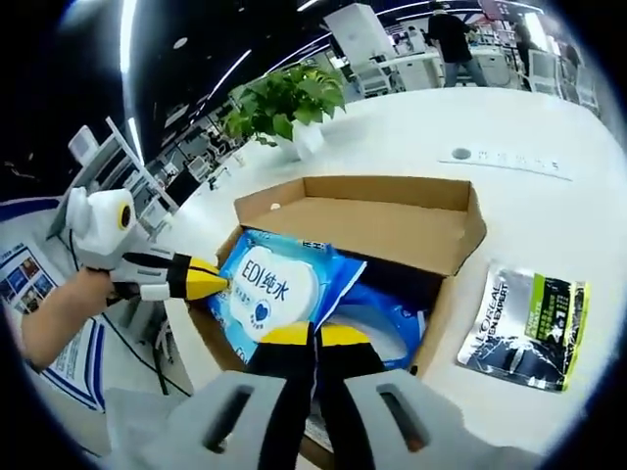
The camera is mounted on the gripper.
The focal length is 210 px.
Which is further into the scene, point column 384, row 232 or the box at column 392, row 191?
box at column 392, row 191

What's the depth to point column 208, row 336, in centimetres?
19.7

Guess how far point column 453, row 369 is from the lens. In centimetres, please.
12.4

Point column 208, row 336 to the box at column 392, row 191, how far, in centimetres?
30.9

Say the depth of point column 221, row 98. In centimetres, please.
523.2

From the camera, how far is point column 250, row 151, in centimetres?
124.3

